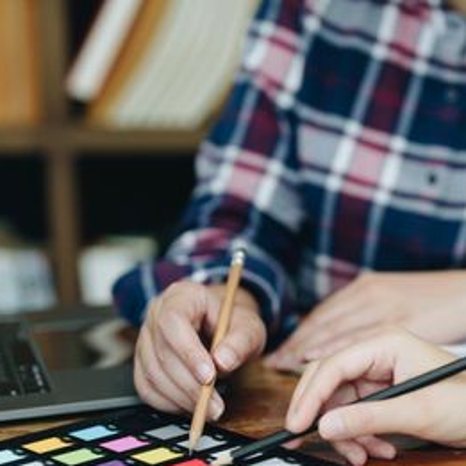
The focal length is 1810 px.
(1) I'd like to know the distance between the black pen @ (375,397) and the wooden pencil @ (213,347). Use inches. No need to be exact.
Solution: 6 inches or so.
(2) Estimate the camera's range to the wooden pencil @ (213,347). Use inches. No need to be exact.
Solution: Somewhere near 47 inches.
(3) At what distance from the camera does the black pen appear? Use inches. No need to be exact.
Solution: Somewhere near 42 inches.
